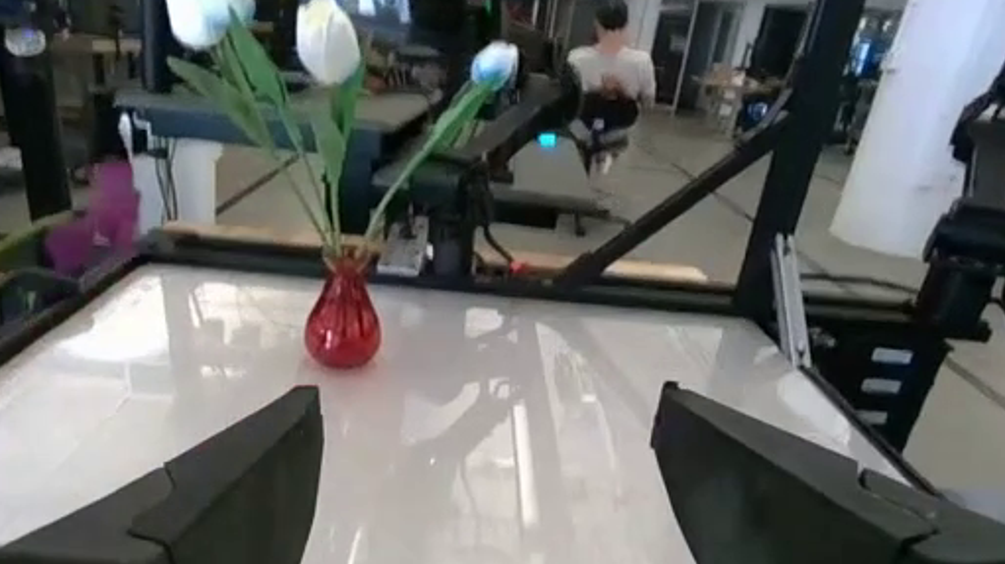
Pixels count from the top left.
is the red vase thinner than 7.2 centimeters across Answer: Yep
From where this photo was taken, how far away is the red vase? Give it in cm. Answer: Maybe 55.0 centimeters.
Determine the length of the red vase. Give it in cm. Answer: 9.6 centimeters end to end.
